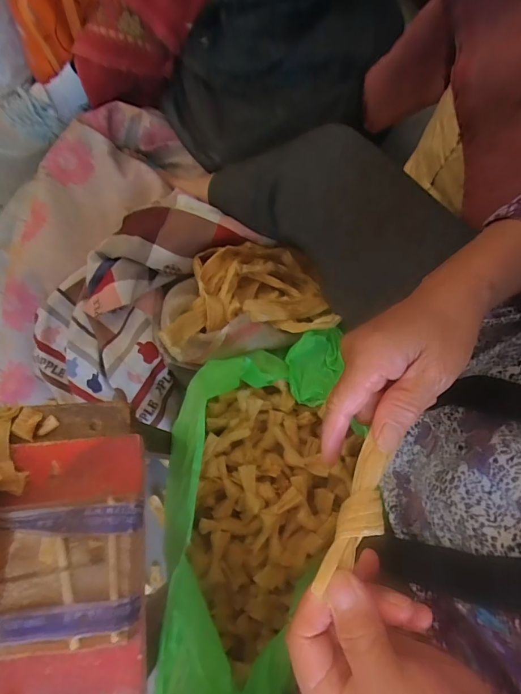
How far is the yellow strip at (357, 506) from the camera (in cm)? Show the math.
Endpoints: (372, 436), (315, 595)
Real size ≈ 9.4 cm
Apparent size = √((372 - 315)² + (595 - 436)²) = 169 px
Focal length ≈ 410 px
Distance from the camera = focal length · real size / apparent size = 410 · 9.4 / 169 = 22.8 cm
